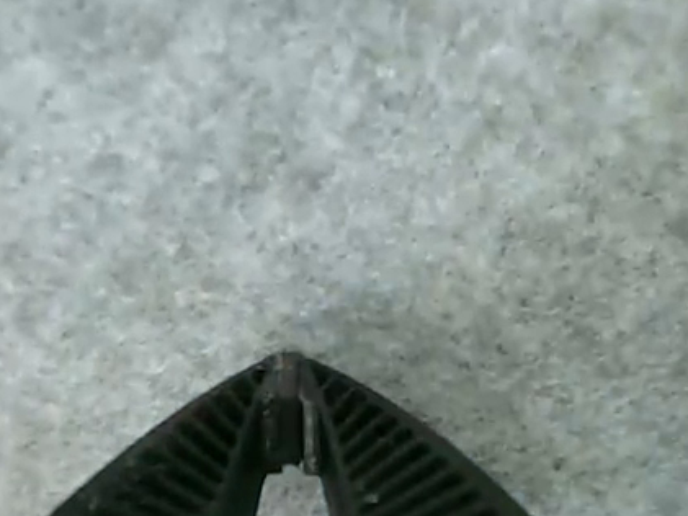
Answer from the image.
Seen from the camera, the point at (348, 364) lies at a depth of 120mm.
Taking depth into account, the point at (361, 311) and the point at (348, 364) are 10mm apart.
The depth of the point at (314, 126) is 109mm.
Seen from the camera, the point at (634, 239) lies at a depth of 118mm.
